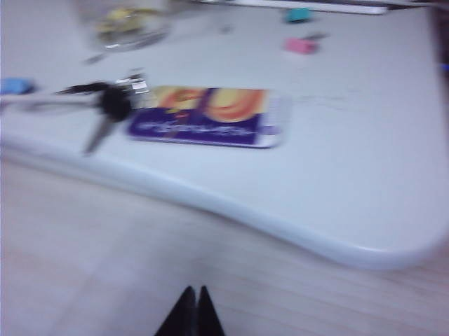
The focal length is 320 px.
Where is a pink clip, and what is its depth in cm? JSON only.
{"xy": [299, 45], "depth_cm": 30.5}
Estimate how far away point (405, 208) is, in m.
0.171
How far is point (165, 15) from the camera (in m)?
0.402
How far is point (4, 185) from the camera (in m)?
0.286
